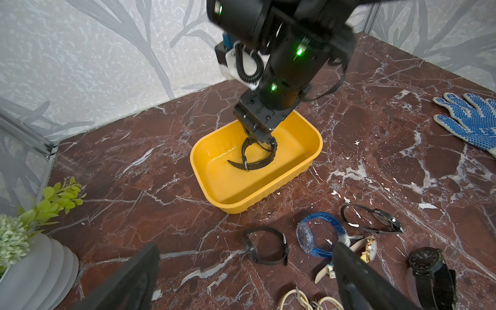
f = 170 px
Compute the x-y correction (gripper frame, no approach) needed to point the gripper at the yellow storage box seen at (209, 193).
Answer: 6.6 centimetres to the left, 10.6 centimetres down
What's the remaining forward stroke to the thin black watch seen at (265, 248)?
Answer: 13.4 centimetres
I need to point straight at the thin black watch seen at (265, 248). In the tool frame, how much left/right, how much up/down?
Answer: 3.3 centimetres to the right, 18.0 centimetres down
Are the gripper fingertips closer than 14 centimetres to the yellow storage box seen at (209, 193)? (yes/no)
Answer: no
